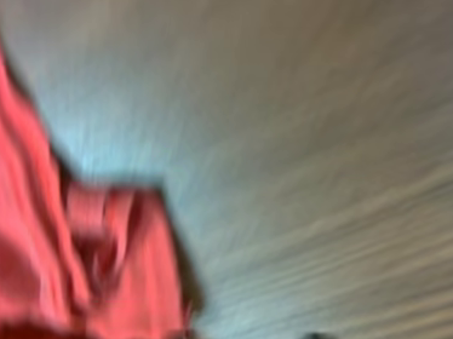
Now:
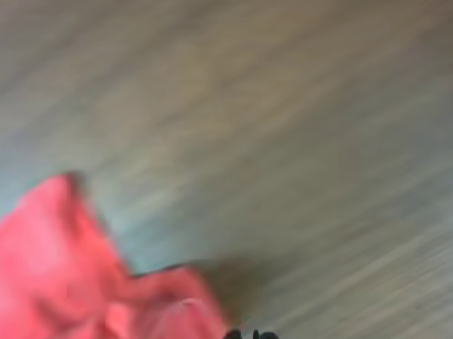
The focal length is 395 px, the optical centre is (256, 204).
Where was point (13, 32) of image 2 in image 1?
out of view
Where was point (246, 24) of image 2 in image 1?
out of view
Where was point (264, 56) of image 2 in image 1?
out of view
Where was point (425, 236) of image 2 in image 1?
out of view
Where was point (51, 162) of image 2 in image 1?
out of view
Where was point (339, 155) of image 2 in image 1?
out of view
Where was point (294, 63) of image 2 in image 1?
out of view
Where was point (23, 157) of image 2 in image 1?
out of view
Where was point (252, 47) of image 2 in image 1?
out of view
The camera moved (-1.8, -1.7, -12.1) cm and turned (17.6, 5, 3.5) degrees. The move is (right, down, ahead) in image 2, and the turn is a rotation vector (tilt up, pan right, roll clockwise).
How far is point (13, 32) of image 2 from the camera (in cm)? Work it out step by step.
In image 1: out of view, so can't triangulate
Depth by eye: about 32.1 cm
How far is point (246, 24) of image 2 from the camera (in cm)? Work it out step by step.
In image 1: out of view, so can't triangulate
Depth by eye: about 29.2 cm
